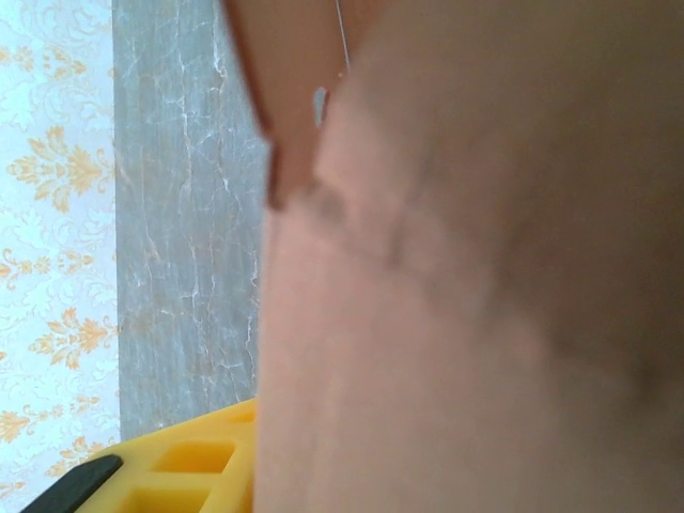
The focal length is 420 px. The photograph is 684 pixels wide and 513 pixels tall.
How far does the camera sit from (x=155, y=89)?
241mm

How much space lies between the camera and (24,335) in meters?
0.33

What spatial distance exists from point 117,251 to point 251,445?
0.32 m

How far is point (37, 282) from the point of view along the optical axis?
317 mm

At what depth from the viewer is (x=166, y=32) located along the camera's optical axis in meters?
0.22

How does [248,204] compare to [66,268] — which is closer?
[248,204]

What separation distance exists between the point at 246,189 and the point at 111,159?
0.19 meters

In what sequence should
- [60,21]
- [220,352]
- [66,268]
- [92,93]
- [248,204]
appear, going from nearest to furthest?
[248,204]
[220,352]
[60,21]
[92,93]
[66,268]

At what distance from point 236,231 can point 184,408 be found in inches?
5.83

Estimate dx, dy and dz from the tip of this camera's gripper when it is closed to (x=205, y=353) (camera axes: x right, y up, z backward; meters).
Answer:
(-0.075, -0.019, -0.143)

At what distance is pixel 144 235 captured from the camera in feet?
0.94

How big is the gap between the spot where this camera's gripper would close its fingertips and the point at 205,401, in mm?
178

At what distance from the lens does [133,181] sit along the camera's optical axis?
0.946 ft

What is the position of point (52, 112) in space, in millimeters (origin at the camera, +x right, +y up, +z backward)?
(-191, 97, -280)

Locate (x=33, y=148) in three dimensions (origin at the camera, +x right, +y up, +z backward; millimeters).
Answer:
(-205, 74, -282)

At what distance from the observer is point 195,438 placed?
0.07 metres

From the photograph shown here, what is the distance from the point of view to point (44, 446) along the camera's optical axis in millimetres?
374

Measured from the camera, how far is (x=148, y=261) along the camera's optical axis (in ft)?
0.94

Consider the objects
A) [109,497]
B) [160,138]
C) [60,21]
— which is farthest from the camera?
[60,21]

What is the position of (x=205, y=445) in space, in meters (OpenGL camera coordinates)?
(-0.022, -0.032, -0.071)

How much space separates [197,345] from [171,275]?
0.158ft

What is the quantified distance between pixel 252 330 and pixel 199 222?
67 millimetres

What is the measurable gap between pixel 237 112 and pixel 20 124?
0.626 feet

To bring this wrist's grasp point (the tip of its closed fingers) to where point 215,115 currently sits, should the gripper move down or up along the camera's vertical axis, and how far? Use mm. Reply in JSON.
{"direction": "up", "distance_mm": 100}

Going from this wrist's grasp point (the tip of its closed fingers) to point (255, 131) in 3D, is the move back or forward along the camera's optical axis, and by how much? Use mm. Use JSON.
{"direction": "forward", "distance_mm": 76}

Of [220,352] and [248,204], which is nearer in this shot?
[248,204]

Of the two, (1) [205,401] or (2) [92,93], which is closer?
(1) [205,401]
